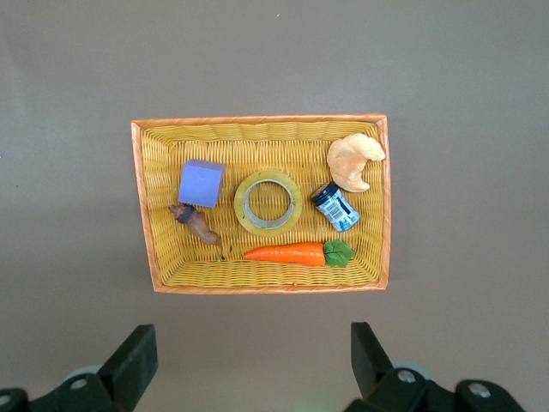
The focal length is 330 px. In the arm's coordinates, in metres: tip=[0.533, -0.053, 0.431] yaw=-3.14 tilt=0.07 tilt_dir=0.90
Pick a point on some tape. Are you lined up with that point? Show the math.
Tape: at (268, 202)
Going straight down, the gripper lands at: (278, 199)
Gap right in the picture ≈ -0.018 m
Gap up in the picture ≈ -0.006 m
Picture right, in the arm's axes = (cos(yaw), sin(yaw)) = (cos(-3.14), sin(-3.14)) = (-1.000, -0.002)
Picture up, in the arm's axes = (-sin(yaw), cos(yaw)) = (0.002, -1.000)
Move = gap right * picture right + gap up * picture up = -0.018 * (-1.000, -0.002) + (-0.006) * (0.002, -1.000) = (0.018, 0.006) m
Target = tip + move = (0.533, -0.053) + (0.018, 0.006) = (0.551, -0.047) m
Distance to move = sqrt(0.018^2 + 0.006^2) = 0.019 m
Lined up (within 0.02 m)? 0.019 < 0.02, so yes
